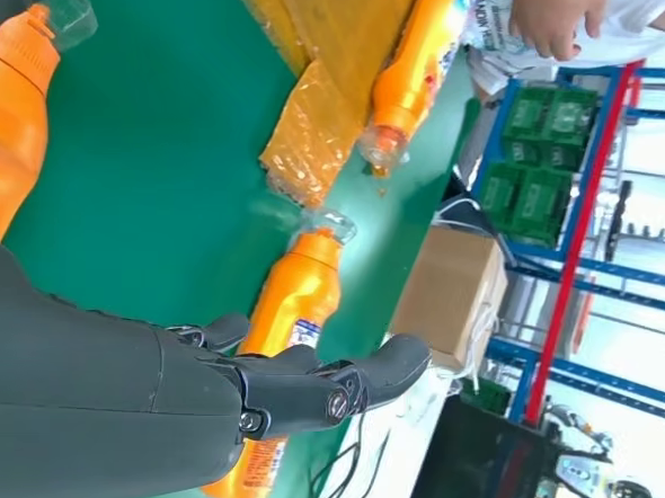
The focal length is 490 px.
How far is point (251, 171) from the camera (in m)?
0.455
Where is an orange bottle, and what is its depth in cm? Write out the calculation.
Position in the image: (411, 78)
Opposite edges: (396, 52), (445, 74)
Size in pixels = √((445 − 396)² + (74 − 52)²) = 54 px
True size ≈ 6.5 cm
Depth = focal length × true size ÷ size in pixels = 490 × 6.5 ÷ 54 = 59.0 cm
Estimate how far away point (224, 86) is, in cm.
40.5
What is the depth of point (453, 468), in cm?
186.1
